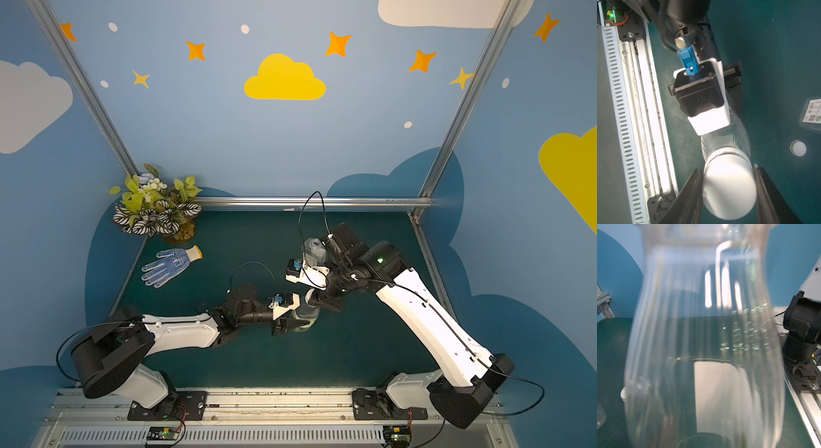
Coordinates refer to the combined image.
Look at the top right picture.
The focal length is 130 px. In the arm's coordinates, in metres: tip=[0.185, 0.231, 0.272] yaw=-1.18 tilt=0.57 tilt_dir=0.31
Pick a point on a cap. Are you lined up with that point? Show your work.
Cap: pixel (729, 191)
Going straight down, the gripper lands at: (731, 177)
Error right in the picture ≈ -0.002 m
Error up in the picture ≈ -0.005 m
Picture right, in the arm's axes = (cos(yaw), sin(yaw)) = (cos(-1.18), sin(-1.18)) = (0.381, -0.925)
Picture up, in the arm's axes = (-sin(yaw), cos(yaw)) = (0.925, 0.381)
Move = error right × picture right + error up × picture up = -0.002 × (0.381, -0.925) + (-0.005) × (0.925, 0.381) = (-0.005, 0.000) m
Target = tip + move = (0.185, 0.231) + (-0.005, 0.000) = (0.180, 0.231) m
Length of the move = √((-0.005)² + 0.000²) = 0.005 m
Lined up (within 0.02 m)? 0.005 < 0.02, so yes
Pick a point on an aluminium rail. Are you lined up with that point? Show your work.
Aluminium rail: pixel (638, 108)
Going straight down, the gripper lands at: (731, 177)
Error right in the picture ≈ -0.239 m
Error up in the picture ≈ 0.066 m
Picture right, in the arm's axes = (cos(yaw), sin(yaw)) = (cos(-1.18), sin(-1.18)) = (0.381, -0.925)
Picture up, in the arm's axes = (-sin(yaw), cos(yaw)) = (0.925, 0.381)
Move = error right × picture right + error up × picture up = -0.239 × (0.381, -0.925) + 0.066 × (0.925, 0.381) = (-0.030, 0.246) m
Target = tip + move = (0.185, 0.231) + (-0.030, 0.246) = (0.155, 0.477) m
Length of the move = √((-0.030)² + 0.246²) = 0.248 m
Lined up (within 0.02 m)? 0.248 ≥ 0.02, so no
